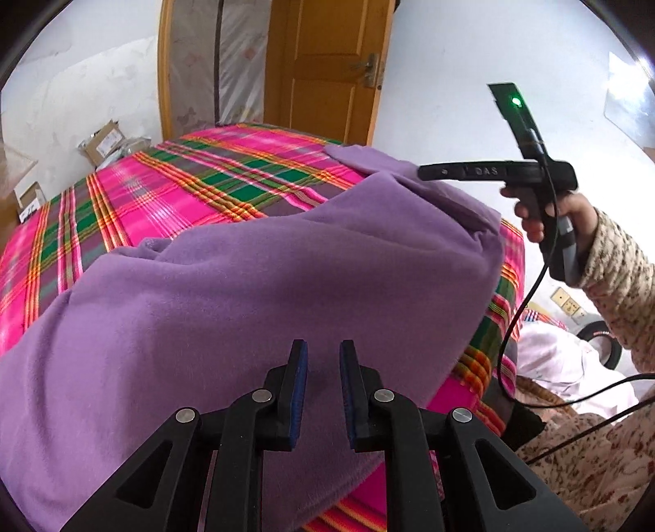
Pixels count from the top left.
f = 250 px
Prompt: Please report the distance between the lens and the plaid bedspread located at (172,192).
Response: approx. 11.0 in

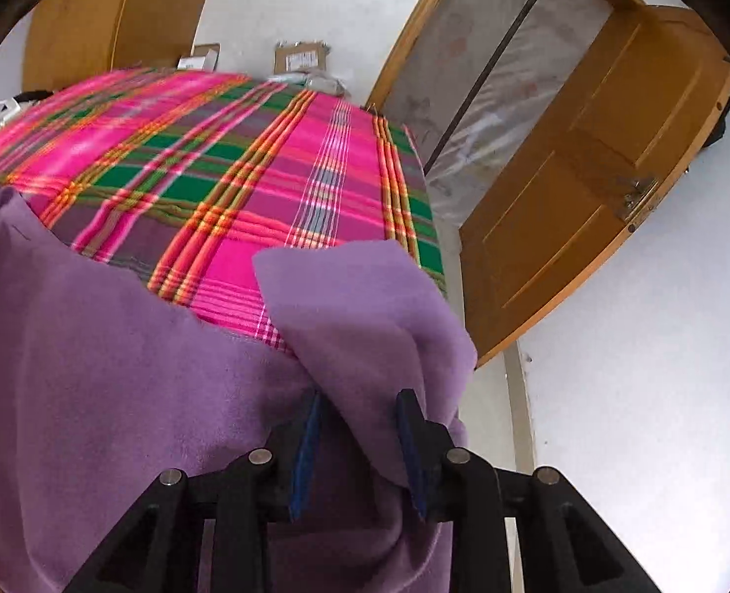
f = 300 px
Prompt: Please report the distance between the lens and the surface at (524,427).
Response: approx. 40.4 in

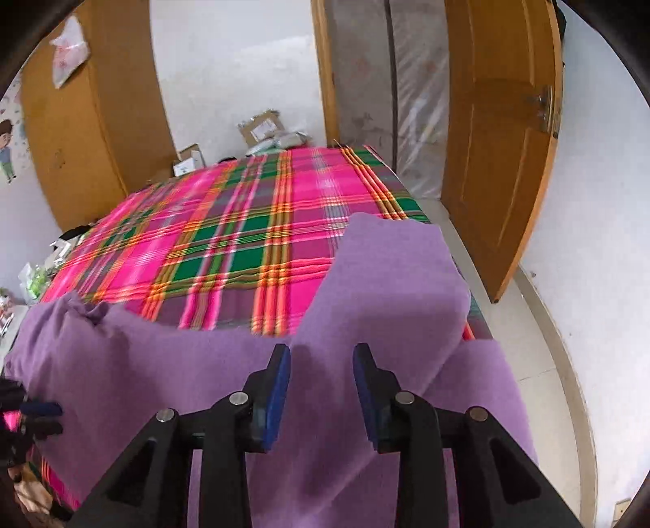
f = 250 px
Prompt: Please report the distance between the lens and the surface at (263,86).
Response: approx. 39.9 in

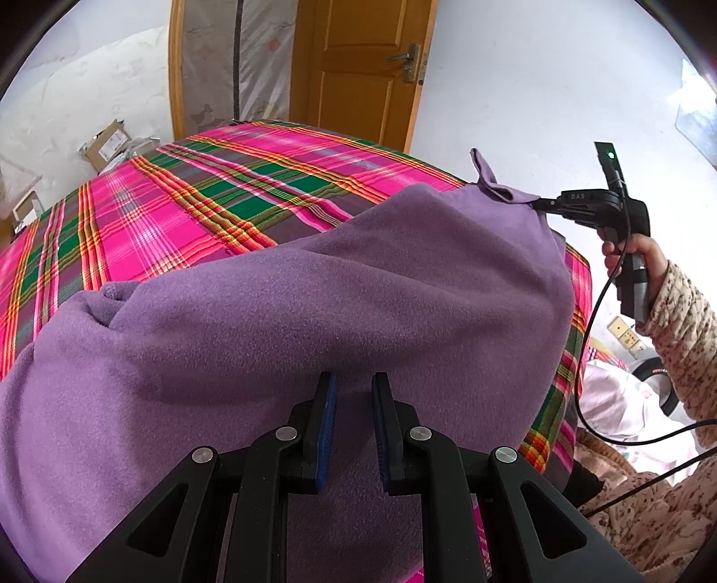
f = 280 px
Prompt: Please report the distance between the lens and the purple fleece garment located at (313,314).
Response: approx. 4.6 in

